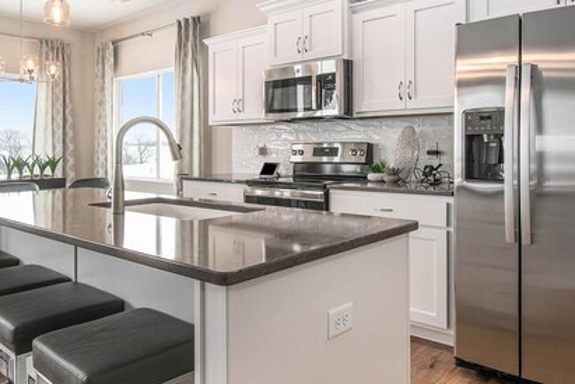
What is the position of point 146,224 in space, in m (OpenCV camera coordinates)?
(-0.48, 0.11, 1.67)

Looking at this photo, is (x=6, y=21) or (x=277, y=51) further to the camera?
(x=6, y=21)

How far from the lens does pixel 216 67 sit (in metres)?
4.68

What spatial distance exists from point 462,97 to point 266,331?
1.91 metres

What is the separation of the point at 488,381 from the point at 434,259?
677mm

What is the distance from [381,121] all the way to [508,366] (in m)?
1.90

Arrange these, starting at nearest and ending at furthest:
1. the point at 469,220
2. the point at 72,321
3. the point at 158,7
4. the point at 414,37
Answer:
the point at 72,321 → the point at 469,220 → the point at 414,37 → the point at 158,7

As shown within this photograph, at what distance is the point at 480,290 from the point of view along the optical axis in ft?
8.69

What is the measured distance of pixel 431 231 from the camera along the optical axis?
9.78 feet

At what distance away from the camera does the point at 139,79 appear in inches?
244

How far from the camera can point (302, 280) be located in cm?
133

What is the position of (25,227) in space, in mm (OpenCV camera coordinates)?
(-881, 119, 1647)

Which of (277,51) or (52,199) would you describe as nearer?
(52,199)

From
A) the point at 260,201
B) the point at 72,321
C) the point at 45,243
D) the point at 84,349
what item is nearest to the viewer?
the point at 84,349

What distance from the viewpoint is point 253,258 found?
119 cm

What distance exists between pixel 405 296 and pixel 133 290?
0.94 metres

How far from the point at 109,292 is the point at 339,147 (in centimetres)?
250

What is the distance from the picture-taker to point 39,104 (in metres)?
6.15

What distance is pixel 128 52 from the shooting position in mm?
6204

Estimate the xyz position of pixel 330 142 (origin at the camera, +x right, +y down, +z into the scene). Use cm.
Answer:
(36, -42, 410)

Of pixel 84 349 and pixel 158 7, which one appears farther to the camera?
pixel 158 7

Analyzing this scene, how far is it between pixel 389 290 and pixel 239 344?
25.4 inches

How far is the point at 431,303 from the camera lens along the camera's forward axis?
120 inches
